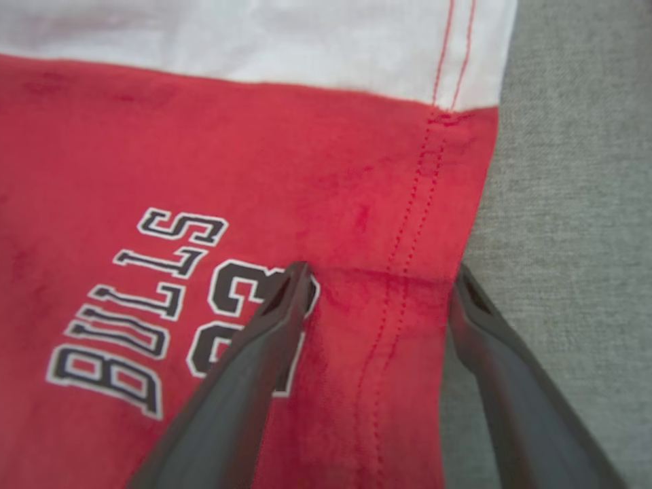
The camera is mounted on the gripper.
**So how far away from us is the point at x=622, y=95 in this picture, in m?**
The point at x=622, y=95 sits about 0.088 metres away.

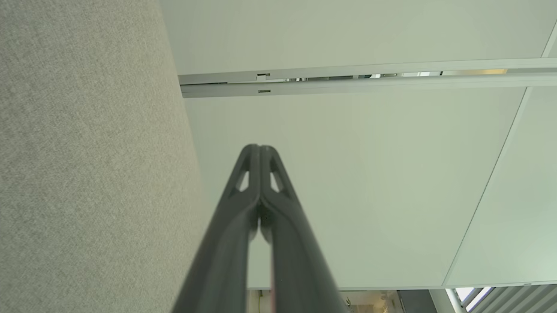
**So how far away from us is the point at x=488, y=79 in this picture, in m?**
The point at x=488, y=79 sits about 0.740 metres away.

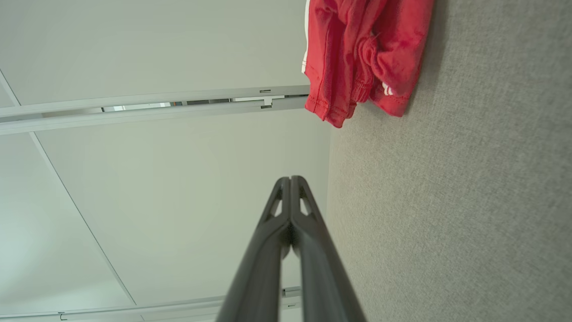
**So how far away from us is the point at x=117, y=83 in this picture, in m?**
The point at x=117, y=83 sits about 0.576 metres away.

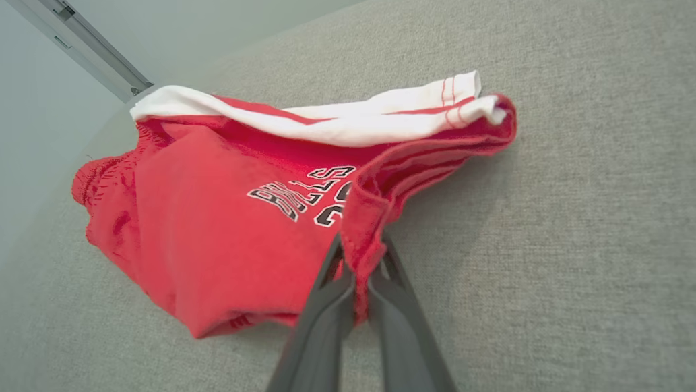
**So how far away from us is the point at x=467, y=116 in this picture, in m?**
The point at x=467, y=116 sits about 0.122 metres away.

